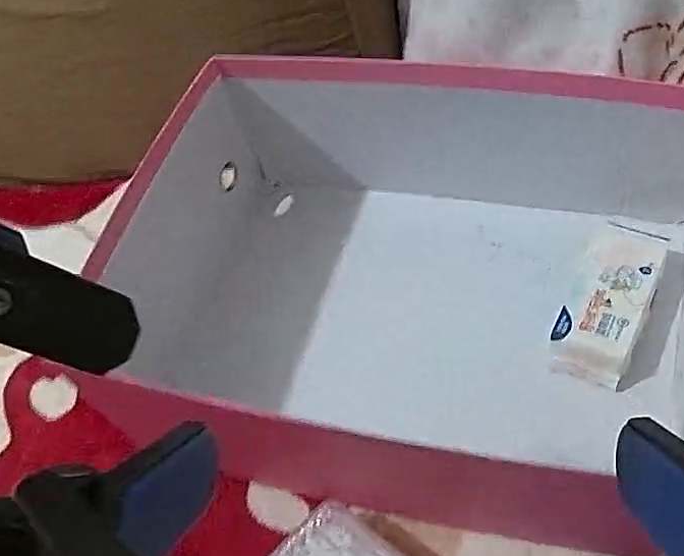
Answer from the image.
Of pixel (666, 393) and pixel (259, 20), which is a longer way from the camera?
pixel (259, 20)
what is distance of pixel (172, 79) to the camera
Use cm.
~47 centimeters
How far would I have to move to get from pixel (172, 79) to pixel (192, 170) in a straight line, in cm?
~8 centimeters
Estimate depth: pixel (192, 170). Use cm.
~42 centimeters
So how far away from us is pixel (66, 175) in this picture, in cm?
~52 centimeters
